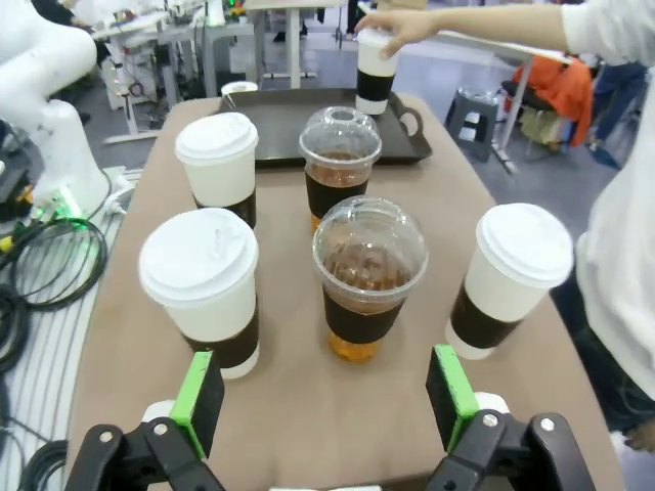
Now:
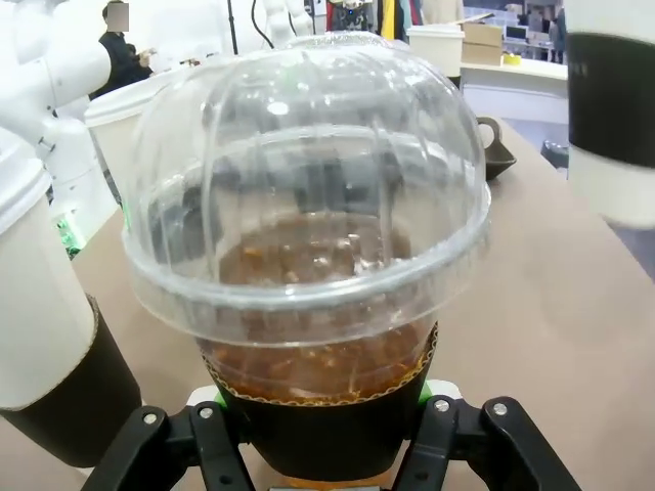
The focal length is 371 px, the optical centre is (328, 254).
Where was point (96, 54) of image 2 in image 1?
[83, 44]
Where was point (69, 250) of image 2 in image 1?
[66, 220]
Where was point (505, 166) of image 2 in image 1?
[425, 157]
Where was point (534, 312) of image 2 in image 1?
[439, 258]
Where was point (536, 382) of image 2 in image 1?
[441, 295]
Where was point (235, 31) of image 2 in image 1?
out of view
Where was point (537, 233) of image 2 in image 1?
[443, 207]
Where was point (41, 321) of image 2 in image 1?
[252, 290]
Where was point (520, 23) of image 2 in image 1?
out of view
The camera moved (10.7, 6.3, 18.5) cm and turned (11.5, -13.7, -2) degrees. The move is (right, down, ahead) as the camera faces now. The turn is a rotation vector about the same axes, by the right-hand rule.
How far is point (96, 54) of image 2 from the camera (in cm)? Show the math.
Match in image 1: (83, 44)
Lens distortion: too large to triangulate
Depth by eye ≈ 50.9 cm
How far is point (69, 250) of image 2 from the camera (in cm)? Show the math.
Match in image 1: (66, 220)
Lens distortion: too large to triangulate
Depth by eye ≈ 59.3 cm
